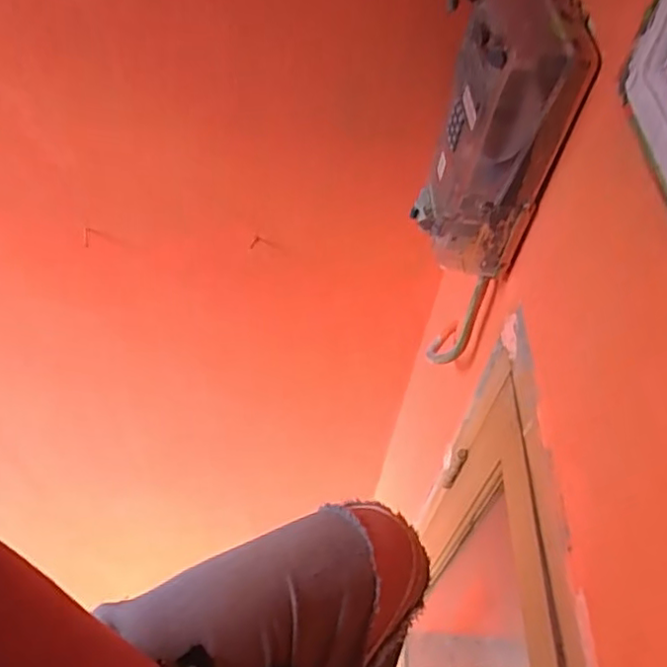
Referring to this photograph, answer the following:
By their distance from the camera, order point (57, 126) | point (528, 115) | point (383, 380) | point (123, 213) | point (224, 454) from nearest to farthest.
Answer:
point (528, 115) → point (57, 126) → point (123, 213) → point (383, 380) → point (224, 454)

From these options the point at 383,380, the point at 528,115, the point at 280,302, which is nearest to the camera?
the point at 528,115

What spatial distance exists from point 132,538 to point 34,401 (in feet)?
1.28

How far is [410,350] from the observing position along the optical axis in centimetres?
106.9

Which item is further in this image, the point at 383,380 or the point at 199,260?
the point at 383,380

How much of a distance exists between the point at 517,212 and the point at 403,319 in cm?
49.8

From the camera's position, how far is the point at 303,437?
123.8 cm

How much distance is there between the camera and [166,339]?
3.489 ft

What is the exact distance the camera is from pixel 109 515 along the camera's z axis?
4.332ft

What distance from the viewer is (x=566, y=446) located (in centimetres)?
43.5

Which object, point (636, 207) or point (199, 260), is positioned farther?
point (199, 260)

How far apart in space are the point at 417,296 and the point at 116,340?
1.699 feet

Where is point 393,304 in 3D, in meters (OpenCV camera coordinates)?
(0.098, -0.046, 1.008)

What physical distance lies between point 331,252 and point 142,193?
28.3 cm

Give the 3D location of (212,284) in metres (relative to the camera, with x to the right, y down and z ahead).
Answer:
(-0.187, -0.075, 0.962)

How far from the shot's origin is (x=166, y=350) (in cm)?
108.6

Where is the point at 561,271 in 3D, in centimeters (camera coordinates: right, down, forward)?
(18.1, -4.9, 49.1)

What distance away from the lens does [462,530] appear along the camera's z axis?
693mm

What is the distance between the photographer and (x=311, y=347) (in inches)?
42.90

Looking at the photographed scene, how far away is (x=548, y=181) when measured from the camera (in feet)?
1.68

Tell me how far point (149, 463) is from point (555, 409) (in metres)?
1.00

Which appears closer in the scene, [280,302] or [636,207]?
[636,207]

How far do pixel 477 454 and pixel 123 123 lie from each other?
1.782ft
